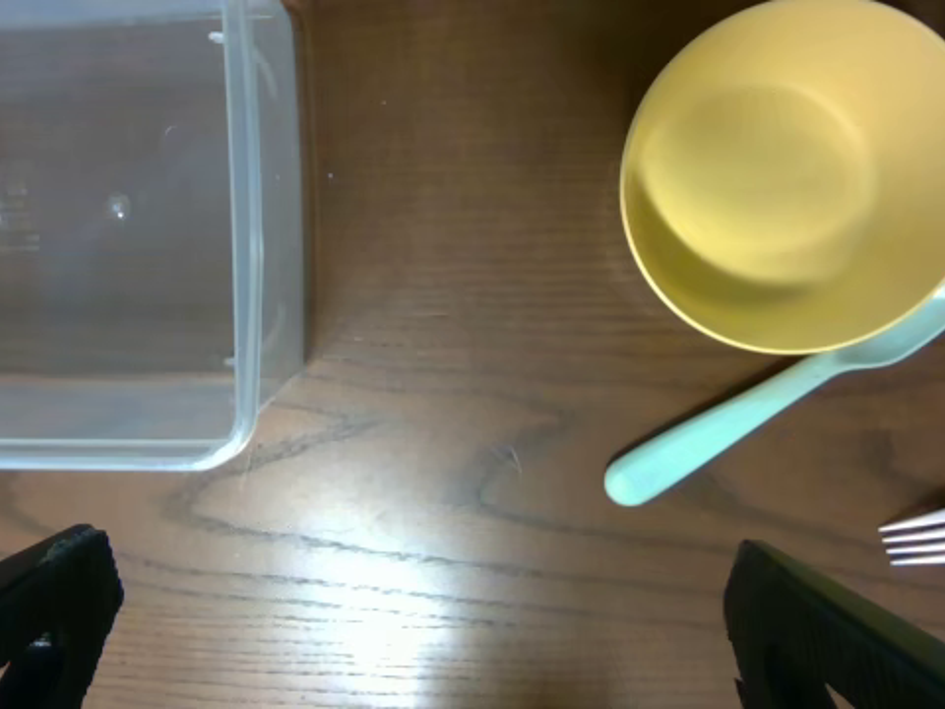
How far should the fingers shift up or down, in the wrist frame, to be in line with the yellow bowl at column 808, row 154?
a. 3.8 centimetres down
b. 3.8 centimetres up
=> b.
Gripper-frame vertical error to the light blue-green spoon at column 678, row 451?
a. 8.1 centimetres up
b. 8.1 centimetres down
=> b.
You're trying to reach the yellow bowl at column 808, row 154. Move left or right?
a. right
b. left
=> a.
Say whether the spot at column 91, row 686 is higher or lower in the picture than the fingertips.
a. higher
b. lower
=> b.
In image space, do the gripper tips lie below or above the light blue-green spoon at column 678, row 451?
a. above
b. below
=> b.
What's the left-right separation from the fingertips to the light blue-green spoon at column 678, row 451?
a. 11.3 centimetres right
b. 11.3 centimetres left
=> a.
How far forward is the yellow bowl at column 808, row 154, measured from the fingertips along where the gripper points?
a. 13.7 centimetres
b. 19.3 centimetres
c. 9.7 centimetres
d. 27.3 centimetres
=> b.
